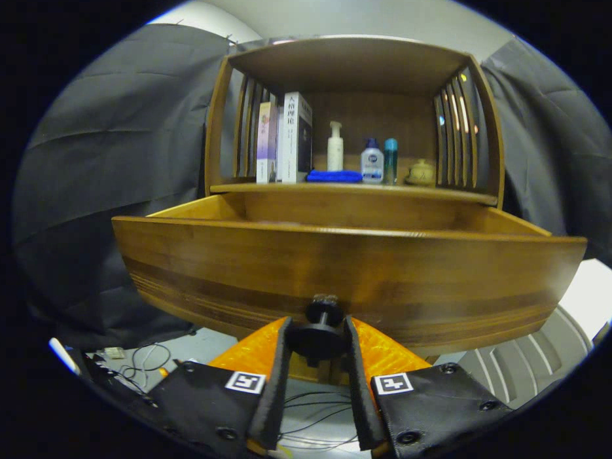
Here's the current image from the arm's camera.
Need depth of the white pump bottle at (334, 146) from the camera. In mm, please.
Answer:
Depth: 536mm.
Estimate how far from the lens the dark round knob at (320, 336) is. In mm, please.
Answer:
The depth is 110mm.
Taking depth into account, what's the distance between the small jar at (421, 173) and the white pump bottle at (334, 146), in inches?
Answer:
Around 10in.
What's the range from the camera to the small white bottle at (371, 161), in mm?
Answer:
Its depth is about 513mm.
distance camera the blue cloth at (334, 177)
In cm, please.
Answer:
That's 50cm.
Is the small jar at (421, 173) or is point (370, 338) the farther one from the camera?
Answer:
I think the small jar at (421, 173).
